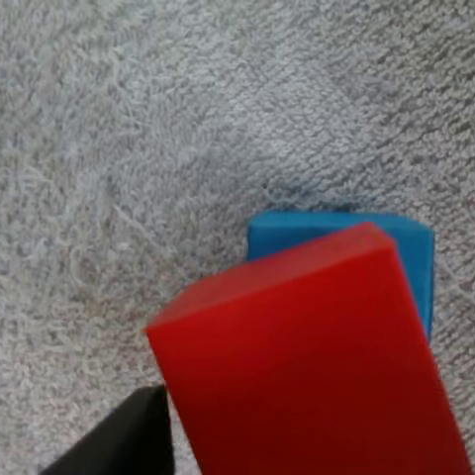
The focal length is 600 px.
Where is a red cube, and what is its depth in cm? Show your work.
Location: (294, 355)
Edges: (185, 427), (427, 344)
Size in the image = √((427 − 185)² + (427 − 344)²) = 256 px
Actual size ≈ 4.1 cm
Distance from the camera = focal length × actual size ÷ size in the image = 600 × 4.1 ÷ 256 = 9.6 cm
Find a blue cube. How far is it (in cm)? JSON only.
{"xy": [274, 232], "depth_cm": 13.4}
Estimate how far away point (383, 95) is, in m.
0.165
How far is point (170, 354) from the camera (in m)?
0.094
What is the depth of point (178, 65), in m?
0.163
